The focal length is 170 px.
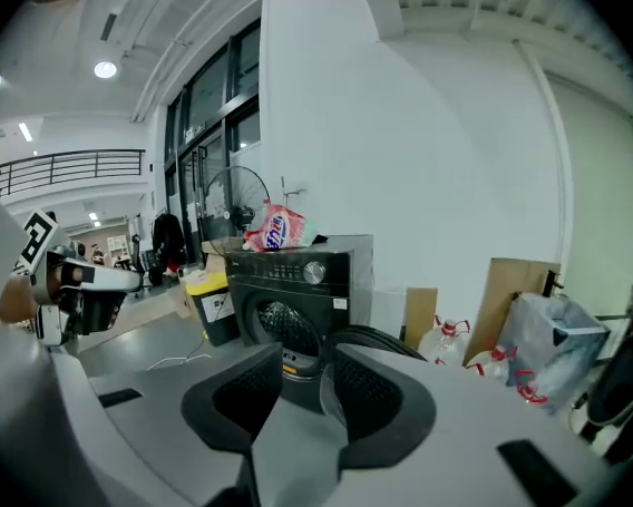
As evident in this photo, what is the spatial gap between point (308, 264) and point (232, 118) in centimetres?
262.6

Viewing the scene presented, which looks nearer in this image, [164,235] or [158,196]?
[164,235]

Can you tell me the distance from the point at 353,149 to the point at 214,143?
7.821 ft

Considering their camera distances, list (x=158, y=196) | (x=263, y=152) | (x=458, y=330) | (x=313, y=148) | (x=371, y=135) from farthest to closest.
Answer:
(x=158, y=196), (x=263, y=152), (x=313, y=148), (x=371, y=135), (x=458, y=330)

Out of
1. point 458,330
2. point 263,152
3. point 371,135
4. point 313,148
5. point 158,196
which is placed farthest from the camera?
point 158,196

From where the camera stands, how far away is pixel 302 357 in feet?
2.283

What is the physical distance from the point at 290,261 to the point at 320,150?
101.9 cm

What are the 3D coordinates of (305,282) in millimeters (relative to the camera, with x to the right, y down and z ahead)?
(-33, 91, 517)

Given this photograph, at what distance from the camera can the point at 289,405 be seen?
2.370 ft

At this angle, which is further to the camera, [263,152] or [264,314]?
[263,152]

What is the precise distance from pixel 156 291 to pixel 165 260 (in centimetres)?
61.7

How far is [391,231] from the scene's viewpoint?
1.056 meters

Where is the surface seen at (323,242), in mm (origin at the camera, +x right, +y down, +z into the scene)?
(29, -45, 675)

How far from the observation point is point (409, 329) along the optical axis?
3.445ft

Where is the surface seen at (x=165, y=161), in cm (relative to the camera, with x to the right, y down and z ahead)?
(-359.6, -229.0, 289.8)

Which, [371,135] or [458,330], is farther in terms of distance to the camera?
[371,135]

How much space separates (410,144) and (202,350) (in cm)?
216.9

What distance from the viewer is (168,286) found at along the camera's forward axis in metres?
2.534

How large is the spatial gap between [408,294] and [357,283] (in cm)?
71.8

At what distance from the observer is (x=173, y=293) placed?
2.226m

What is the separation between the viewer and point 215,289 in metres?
1.138

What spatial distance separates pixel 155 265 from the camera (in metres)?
2.670

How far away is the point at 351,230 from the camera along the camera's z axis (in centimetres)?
117.5
